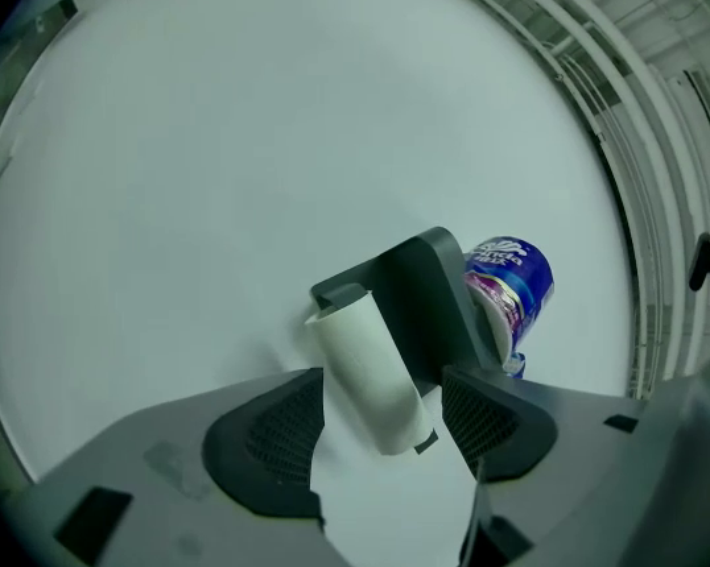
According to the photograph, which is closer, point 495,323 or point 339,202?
point 495,323

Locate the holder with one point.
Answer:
(412, 288)

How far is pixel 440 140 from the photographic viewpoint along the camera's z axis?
0.220 meters

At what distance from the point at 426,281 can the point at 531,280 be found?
3.42 inches

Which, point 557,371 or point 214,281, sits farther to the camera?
point 557,371

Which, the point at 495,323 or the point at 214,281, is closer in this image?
the point at 495,323

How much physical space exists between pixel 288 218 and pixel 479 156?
0.290m

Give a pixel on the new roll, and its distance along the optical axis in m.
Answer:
(514, 288), 0.115 m

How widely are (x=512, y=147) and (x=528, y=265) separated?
315mm

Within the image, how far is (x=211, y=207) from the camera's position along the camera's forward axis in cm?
16.6

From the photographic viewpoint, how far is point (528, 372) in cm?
24.7

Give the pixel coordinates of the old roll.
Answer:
[372,369]

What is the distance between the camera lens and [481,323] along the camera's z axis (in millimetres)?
112

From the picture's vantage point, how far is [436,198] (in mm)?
216

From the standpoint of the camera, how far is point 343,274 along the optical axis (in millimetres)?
188

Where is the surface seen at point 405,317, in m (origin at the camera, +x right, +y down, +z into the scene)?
(0.051, 0.035, 0.198)

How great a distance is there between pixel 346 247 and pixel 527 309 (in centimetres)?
16.4

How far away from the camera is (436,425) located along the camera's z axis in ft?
0.697

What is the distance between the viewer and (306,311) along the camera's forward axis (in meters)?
0.184

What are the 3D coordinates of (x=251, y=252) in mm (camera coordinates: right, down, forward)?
(-95, -27, 174)
